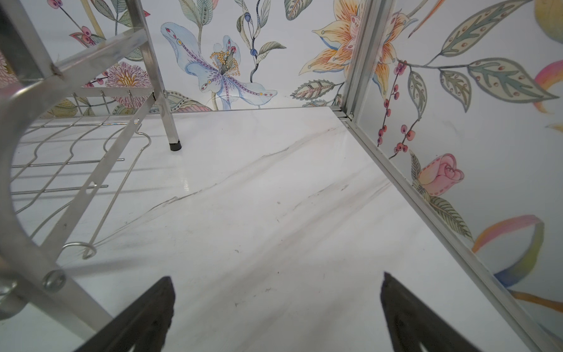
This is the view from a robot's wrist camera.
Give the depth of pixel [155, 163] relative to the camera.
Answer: 29.5 cm
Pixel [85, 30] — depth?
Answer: 34.3 cm
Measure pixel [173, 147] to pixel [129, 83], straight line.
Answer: 21.0 cm
